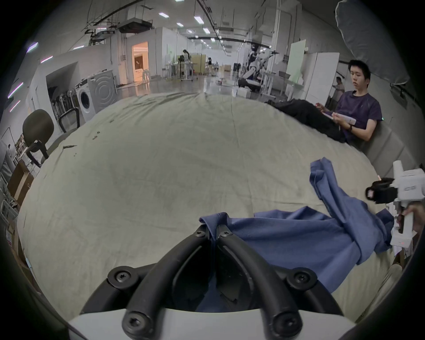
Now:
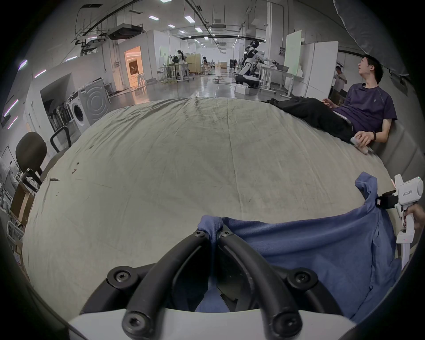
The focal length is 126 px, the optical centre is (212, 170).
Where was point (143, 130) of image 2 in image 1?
[162, 112]
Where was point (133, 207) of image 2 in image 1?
[161, 156]
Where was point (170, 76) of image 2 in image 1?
[175, 75]
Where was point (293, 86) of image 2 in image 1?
[293, 93]
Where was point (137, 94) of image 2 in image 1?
[140, 89]
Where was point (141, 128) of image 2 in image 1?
[160, 110]
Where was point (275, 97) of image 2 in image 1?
[273, 100]
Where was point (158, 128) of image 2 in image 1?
[175, 111]
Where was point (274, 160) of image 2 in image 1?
[267, 138]
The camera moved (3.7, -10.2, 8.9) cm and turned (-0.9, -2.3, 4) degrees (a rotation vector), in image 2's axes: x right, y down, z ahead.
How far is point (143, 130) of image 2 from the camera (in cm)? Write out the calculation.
Same point in image 1: (162, 112)
Lens distortion: too large to triangulate
Depth: about 40.1 cm
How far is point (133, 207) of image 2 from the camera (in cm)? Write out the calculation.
Same point in image 1: (161, 156)
Lens distortion: too large to triangulate
Depth: about 20.3 cm
